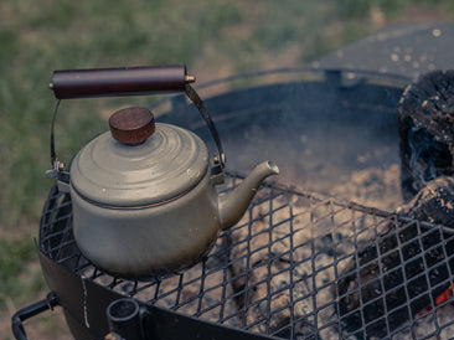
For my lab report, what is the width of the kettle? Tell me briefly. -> The kettle is approximately 21.2 centimetres in width.
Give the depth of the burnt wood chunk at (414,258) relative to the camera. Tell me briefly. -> The distance from the camera to the burnt wood chunk at (414,258) is 97.3 centimetres.
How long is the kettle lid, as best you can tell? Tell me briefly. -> The overall length of the kettle lid works out to 13.6 centimetres.
